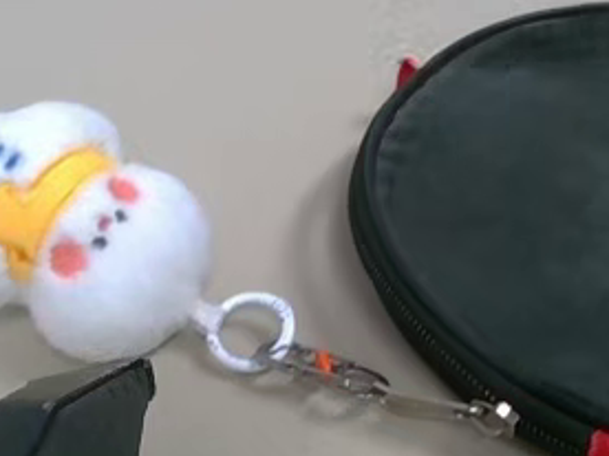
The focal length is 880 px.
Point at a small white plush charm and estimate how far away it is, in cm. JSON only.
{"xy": [91, 239], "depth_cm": 19.0}
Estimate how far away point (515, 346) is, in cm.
19.8
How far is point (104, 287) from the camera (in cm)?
19.1
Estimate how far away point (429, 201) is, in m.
0.228
